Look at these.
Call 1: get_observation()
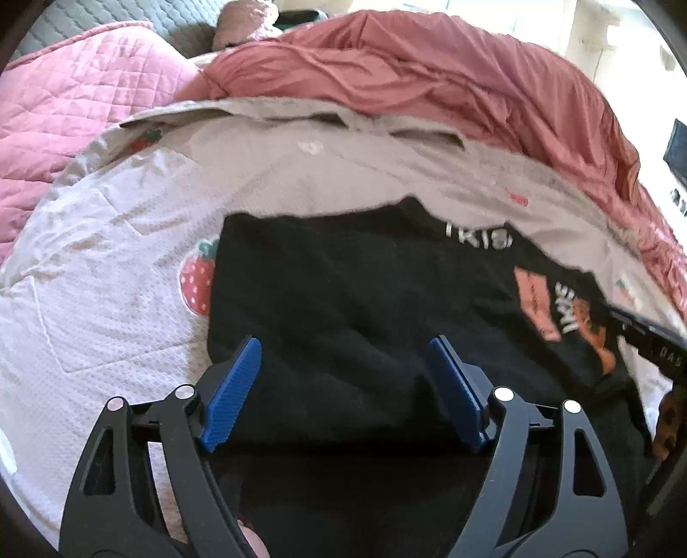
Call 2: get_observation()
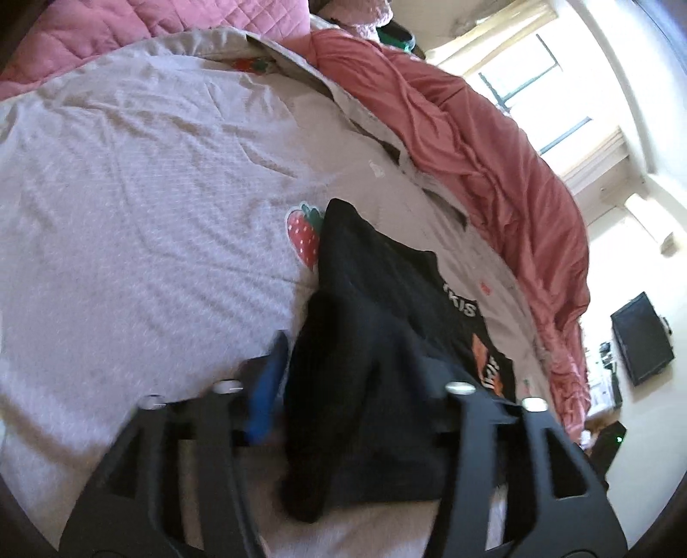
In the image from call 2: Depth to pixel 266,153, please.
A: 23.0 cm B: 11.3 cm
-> A
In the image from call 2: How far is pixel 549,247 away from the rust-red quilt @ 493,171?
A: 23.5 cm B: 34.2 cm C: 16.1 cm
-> B
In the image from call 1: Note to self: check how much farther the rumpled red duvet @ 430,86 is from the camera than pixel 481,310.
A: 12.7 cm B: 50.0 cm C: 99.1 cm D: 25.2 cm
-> D
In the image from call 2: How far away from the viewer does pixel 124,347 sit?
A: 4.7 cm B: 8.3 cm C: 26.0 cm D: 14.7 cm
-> B
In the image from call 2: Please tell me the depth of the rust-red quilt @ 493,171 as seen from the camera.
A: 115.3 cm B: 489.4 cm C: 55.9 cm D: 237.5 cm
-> C
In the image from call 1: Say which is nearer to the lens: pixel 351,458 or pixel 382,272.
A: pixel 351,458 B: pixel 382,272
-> A
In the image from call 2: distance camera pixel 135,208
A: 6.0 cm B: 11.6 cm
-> B
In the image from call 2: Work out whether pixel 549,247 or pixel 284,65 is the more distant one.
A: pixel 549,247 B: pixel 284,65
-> A
